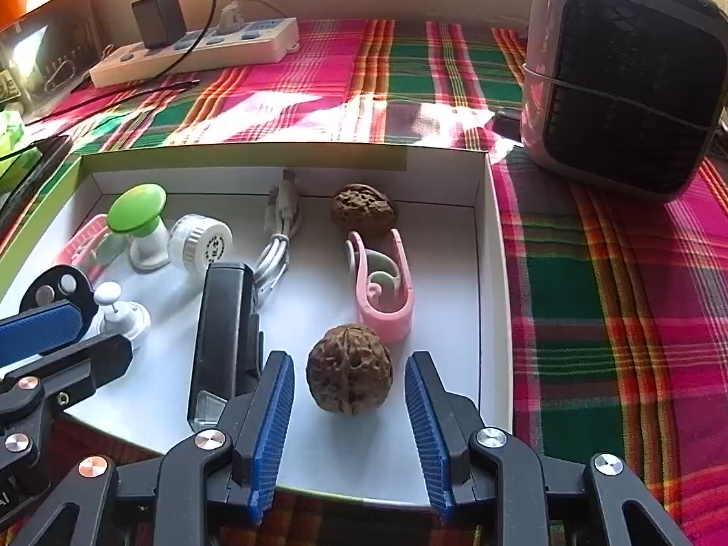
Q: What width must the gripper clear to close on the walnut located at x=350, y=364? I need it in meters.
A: 0.027 m
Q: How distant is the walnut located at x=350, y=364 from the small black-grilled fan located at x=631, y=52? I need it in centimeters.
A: 18.6 cm
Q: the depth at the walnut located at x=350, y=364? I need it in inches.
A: 4.6 in
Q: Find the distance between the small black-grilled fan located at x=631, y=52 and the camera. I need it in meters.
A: 0.131 m
